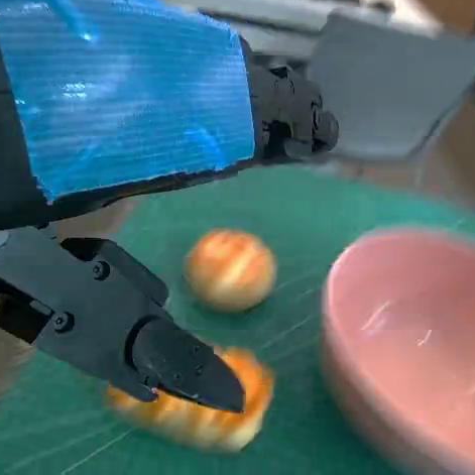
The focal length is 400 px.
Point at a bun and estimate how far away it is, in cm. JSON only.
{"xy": [230, 269], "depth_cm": 33.0}
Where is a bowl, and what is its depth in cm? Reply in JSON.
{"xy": [453, 343], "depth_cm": 34.0}
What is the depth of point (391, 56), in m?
0.830
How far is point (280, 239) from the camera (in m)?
0.429
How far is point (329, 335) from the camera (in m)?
0.243
